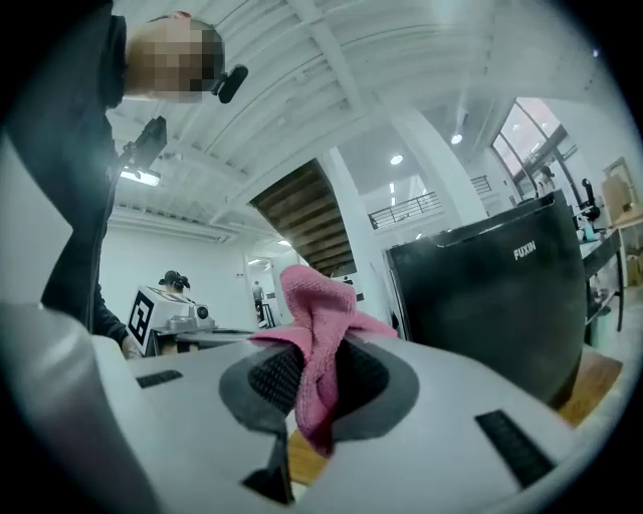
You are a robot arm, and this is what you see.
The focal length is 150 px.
**Question:** Say which is nearer to the lens: the spot at (267,302) or the spot at (245,319).
1: the spot at (267,302)
2: the spot at (245,319)
**Answer:** 2

**Question:** please estimate depth for the spot at (272,222)
1: 4.81 metres
2: 2.75 metres
3: 1.57 metres
**Answer:** 2

**Question:** Please determine whether the spot at (262,283) is closer to the camera than the spot at (240,299).
1: No
2: Yes
**Answer:** 1

**Question:** How far do you reckon the spot at (262,283) is from the spot at (245,319)?
1: 2.08 metres
2: 1.07 metres
**Answer:** 2

